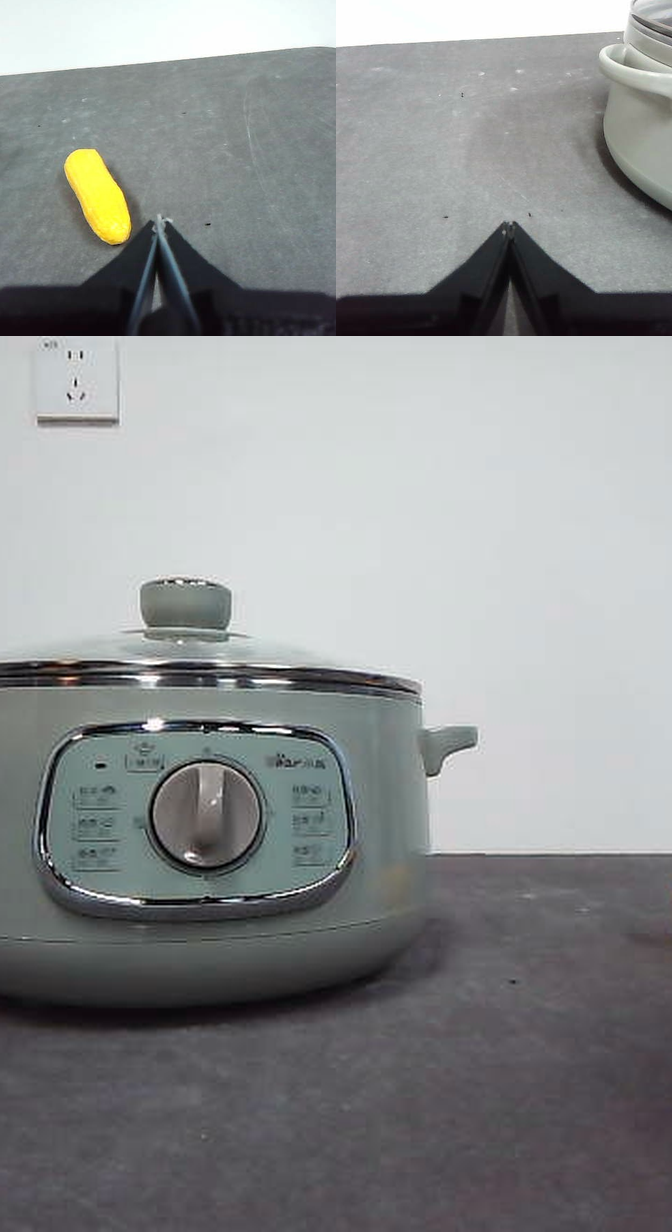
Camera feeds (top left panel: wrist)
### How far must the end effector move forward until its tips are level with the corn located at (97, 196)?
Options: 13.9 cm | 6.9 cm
13.9 cm

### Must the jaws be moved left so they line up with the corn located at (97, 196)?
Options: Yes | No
Yes

